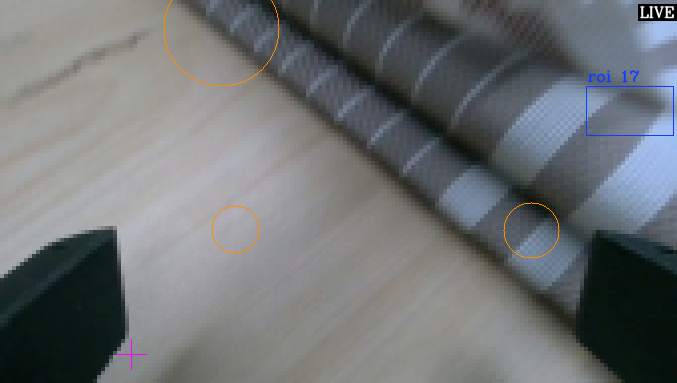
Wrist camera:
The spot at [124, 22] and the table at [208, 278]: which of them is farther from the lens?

The spot at [124, 22]

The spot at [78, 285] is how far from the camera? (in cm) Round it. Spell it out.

Seven centimetres

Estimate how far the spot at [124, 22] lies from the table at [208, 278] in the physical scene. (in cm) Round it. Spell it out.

Ten centimetres

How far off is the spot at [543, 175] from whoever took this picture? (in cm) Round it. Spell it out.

Eleven centimetres

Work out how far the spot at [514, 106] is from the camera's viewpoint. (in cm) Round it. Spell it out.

Twelve centimetres

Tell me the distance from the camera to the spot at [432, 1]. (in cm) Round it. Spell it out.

Twelve centimetres

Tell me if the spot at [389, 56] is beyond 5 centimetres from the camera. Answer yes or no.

Yes

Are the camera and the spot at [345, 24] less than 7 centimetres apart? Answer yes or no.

No

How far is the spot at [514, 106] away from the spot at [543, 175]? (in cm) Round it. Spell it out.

Two centimetres

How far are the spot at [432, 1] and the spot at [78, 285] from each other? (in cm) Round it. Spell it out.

Ten centimetres

